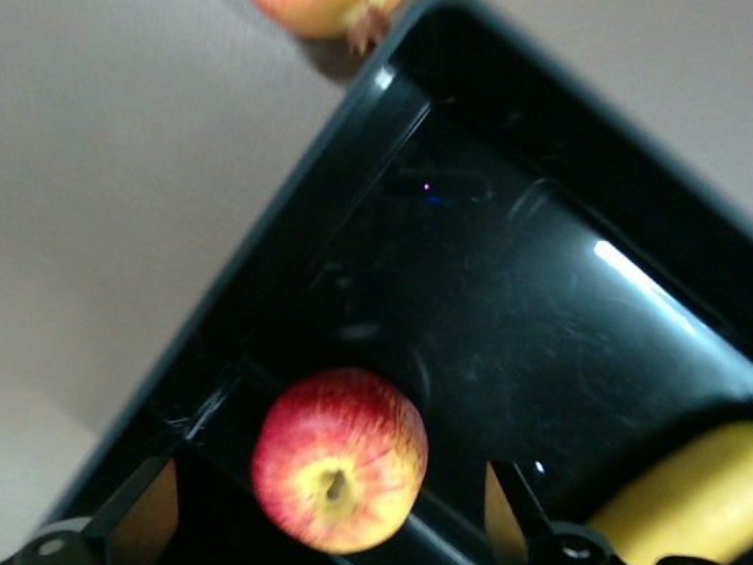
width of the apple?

0.067m

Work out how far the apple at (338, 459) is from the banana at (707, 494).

0.153m

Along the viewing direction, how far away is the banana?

0.215m

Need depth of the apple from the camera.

0.200m

